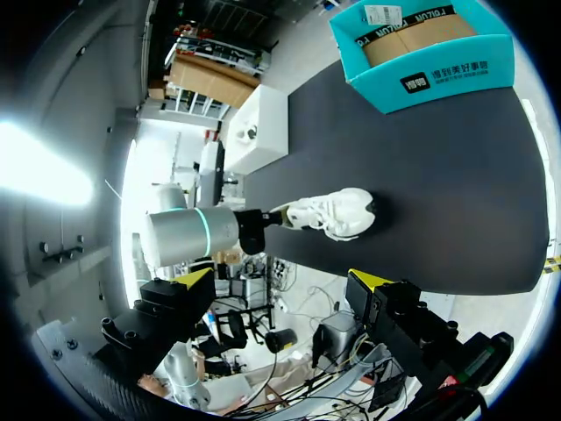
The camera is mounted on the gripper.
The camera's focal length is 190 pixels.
Query: Can you measure the sneaker seen at x=337, y=213 to the surface at x=198, y=253? (in millimetres) Use a full sentence.
Result: As the crow flies, the sneaker seen at x=337, y=213 to the surface at x=198, y=253 is 283 millimeters.
Query: Which one is closer up, the surface at x=276, y=129 or the surface at x=198, y=253? Use a full sentence.
Result: Between the surface at x=276, y=129 and the surface at x=198, y=253, the one closer to the camera is the surface at x=198, y=253.
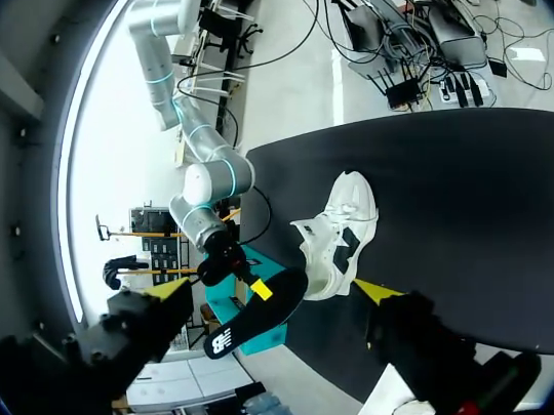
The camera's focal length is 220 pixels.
Query: Can you measure the shoe seen at x=340, y=237 to the surface at x=301, y=374? (in millimetres) Use a full sentence.
Result: As the crow flies, the shoe seen at x=340, y=237 to the surface at x=301, y=374 is 2033 millimeters.
Query: Which one is closer up, the surface at x=280, y=85 or the shoe seen at x=340, y=237? Use a full sentence.
Result: Between the surface at x=280, y=85 and the shoe seen at x=340, y=237, the one closer to the camera is the shoe seen at x=340, y=237.
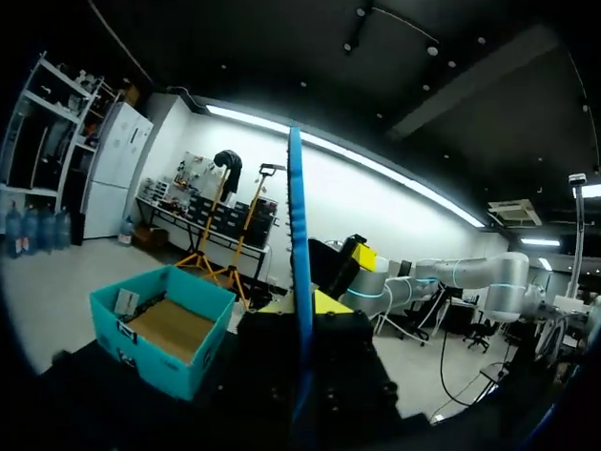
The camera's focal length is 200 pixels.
Query: Can you measure the surface at x=407, y=68 to the surface at x=322, y=119? (in millimetres) Use a full sentence.
Result: As the crow flies, the surface at x=407, y=68 to the surface at x=322, y=119 is 1668 millimeters.
Query: Which one is closer up, the surface at x=335, y=133 or the surface at x=442, y=89? Use a full sentence.
Result: Between the surface at x=335, y=133 and the surface at x=442, y=89, the one closer to the camera is the surface at x=442, y=89.
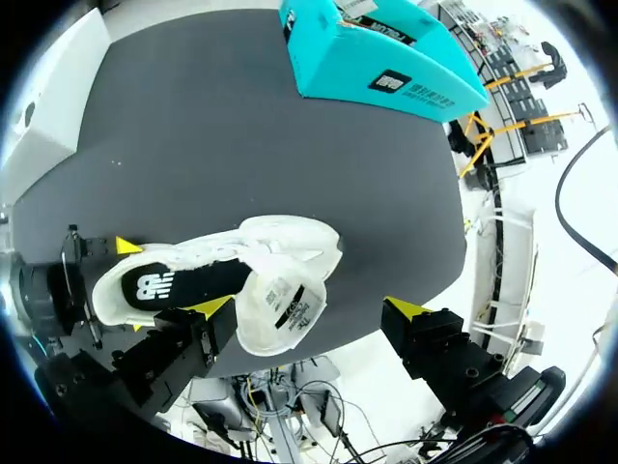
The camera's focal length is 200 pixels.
Query: Can you measure the dark insole seen at x=183, y=286 to the shoe seen at x=212, y=272? (in millimetres) Use a full sentence.
Result: As the crow flies, the dark insole seen at x=183, y=286 to the shoe seen at x=212, y=272 is 42 millimeters.
Query: Which one is closer up, the surface at x=285, y=366 or the dark insole seen at x=183, y=286? Use a full sentence.
Result: Between the surface at x=285, y=366 and the dark insole seen at x=183, y=286, the one closer to the camera is the dark insole seen at x=183, y=286.
